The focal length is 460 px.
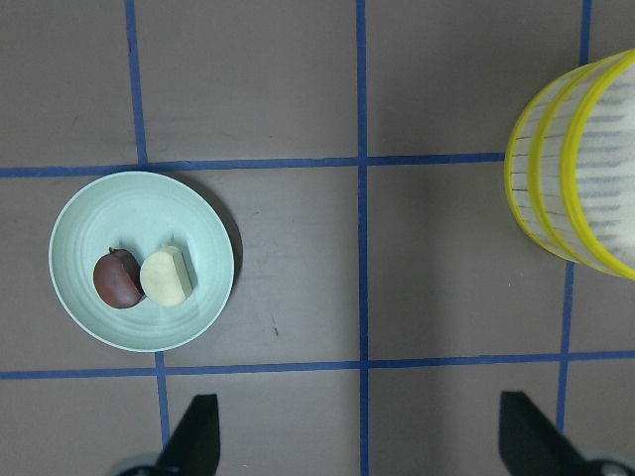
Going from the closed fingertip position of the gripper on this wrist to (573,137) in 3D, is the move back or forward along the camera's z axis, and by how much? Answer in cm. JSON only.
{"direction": "forward", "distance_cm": 23.4}

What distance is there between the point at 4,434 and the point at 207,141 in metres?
0.436

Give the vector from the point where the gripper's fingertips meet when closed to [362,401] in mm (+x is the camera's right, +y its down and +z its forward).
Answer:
(38, 140, 395)

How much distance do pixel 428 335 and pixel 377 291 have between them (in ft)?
0.269

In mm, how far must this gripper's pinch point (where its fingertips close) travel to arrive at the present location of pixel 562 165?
339

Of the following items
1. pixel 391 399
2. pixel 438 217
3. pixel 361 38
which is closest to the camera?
pixel 361 38

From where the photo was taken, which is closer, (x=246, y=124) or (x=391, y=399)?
(x=246, y=124)

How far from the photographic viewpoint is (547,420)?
0.413 ft

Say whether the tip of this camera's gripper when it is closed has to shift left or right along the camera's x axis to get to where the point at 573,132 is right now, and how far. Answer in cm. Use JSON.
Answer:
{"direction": "right", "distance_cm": 20.5}

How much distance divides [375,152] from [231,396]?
13.14 inches

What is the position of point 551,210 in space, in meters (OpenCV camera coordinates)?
(0.215, -0.025, 0.431)

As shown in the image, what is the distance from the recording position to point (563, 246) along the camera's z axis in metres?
0.445

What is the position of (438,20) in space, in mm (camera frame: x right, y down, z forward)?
(124, -231, 489)

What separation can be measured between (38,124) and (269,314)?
0.329m

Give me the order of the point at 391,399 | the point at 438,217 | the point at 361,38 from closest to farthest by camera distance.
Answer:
the point at 361,38 → the point at 438,217 → the point at 391,399

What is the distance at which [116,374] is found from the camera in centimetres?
54.4

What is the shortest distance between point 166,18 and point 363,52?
0.695ft

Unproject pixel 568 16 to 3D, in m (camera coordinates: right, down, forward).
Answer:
(0.264, -0.237, 0.490)

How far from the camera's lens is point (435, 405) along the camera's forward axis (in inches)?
21.94

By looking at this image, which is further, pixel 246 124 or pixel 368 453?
pixel 368 453

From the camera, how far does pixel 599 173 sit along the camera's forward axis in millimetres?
428

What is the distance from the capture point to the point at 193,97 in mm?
497

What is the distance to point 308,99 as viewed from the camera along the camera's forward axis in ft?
1.638

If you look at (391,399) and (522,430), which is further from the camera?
(391,399)

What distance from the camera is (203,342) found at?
21.26 inches

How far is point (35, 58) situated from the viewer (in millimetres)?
487

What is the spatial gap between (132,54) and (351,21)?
0.775 feet
